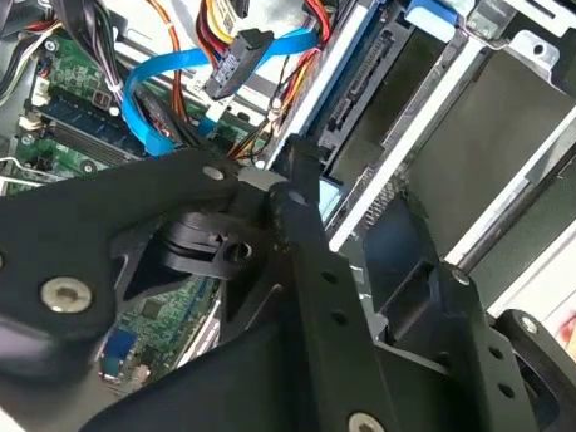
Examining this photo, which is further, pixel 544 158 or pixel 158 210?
pixel 544 158

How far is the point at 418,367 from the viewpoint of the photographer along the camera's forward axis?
0.290ft

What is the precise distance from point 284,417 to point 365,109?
13.5 cm

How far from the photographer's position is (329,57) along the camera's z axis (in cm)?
18.0

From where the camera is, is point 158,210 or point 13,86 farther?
point 13,86

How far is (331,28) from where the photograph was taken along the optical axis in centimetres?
22.9

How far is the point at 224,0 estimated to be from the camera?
0.612ft

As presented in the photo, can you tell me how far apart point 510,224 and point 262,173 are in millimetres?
104

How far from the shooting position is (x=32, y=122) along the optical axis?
1.066 feet

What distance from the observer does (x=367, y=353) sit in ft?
0.248

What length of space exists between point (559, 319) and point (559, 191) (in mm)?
310

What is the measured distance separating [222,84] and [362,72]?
0.054 meters

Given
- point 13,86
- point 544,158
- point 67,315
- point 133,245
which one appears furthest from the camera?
point 13,86

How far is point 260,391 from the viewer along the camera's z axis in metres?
0.070

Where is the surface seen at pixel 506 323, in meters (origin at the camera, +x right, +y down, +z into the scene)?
(0.052, 0.025, 0.114)

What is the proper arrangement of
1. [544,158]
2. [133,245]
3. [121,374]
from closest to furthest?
[133,245], [544,158], [121,374]

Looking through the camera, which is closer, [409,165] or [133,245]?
[133,245]

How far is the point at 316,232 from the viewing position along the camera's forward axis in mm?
104

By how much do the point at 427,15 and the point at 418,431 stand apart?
127mm

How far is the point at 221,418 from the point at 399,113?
14.3cm

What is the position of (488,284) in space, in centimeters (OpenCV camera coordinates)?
(7.9, 2.7, 19.2)

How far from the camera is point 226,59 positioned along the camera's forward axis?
149 millimetres

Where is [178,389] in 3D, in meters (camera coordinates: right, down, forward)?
(-0.014, 0.023, 0.065)
